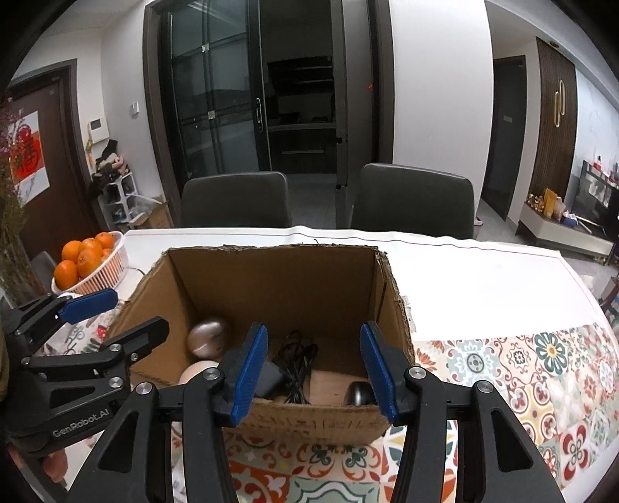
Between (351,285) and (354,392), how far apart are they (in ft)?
0.35

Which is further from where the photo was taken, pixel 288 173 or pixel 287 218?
pixel 288 173

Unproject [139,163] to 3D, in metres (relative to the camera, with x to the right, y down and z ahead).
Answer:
(-1.305, -0.775, 1.317)

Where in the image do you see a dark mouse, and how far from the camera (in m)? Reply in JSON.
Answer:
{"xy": [358, 393], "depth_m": 0.193}

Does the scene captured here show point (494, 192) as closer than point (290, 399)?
No

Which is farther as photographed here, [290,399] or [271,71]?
[271,71]

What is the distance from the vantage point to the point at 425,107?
92.7 cm

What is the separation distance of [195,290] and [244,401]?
226 mm

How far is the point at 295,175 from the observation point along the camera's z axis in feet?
10.38

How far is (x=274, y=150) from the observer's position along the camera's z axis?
9.780 feet

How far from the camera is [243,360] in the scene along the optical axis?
8.5 centimetres

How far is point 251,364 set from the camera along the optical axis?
0.09m

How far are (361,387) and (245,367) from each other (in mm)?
157

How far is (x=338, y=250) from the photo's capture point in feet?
0.71

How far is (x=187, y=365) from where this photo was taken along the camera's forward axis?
252mm

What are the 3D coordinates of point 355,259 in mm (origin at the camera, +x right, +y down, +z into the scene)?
(40, -6, 220)

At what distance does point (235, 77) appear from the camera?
3.400 feet

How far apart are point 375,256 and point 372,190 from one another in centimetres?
50.9

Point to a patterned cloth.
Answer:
(542, 372)

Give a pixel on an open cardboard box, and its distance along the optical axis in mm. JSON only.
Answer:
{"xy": [271, 267], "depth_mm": 233}
